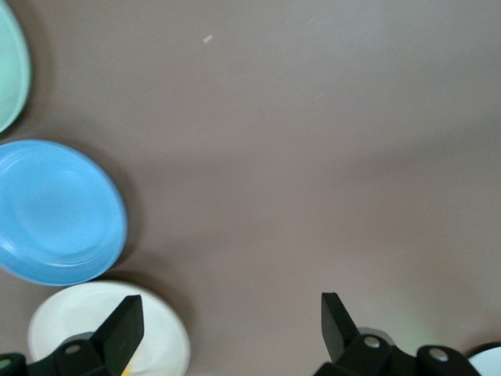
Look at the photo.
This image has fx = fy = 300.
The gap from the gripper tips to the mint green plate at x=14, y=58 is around 372 millimetres.
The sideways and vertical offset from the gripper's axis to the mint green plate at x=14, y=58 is 254 millimetres to the left and 185 millimetres up.
